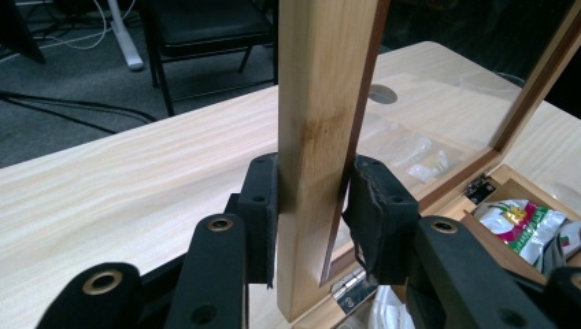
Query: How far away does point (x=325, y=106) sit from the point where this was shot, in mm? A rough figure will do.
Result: about 77 mm
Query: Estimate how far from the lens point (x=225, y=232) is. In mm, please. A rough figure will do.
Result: about 68 mm
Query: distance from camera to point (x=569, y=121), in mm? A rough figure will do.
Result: about 449 mm
